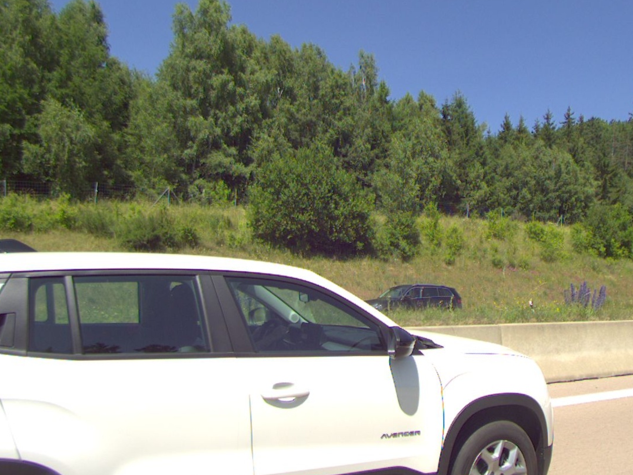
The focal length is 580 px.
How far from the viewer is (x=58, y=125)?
124 feet

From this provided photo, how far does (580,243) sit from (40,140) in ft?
157

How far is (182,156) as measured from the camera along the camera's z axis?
4832 cm

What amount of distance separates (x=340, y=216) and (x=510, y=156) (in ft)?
123

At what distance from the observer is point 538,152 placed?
226ft

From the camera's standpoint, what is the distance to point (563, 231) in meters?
59.7

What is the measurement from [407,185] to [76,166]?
74.5 feet

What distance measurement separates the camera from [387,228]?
42.3 meters

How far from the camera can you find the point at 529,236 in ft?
177

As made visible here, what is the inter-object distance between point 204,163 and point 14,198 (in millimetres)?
16906

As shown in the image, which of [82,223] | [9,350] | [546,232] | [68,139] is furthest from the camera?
[546,232]

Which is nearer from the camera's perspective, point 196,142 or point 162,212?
point 162,212

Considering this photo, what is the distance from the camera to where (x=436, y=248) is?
44.2 m

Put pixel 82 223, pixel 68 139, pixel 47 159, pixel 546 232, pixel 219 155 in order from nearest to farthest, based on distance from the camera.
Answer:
pixel 82 223 → pixel 47 159 → pixel 68 139 → pixel 219 155 → pixel 546 232

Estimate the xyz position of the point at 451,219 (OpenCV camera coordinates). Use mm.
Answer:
(12658, -1621, 53873)

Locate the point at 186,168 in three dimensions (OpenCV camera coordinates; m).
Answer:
(-10.82, -5.50, 49.56)

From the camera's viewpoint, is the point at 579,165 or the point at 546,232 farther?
the point at 579,165

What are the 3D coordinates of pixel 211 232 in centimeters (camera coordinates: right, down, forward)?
(-661, -27, 3705)

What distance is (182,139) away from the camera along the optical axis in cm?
4986

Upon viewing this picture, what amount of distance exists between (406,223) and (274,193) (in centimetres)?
1066

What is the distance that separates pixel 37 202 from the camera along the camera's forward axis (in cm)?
3627

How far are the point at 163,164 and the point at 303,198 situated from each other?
1289 cm

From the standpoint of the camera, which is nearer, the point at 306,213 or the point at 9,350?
the point at 9,350
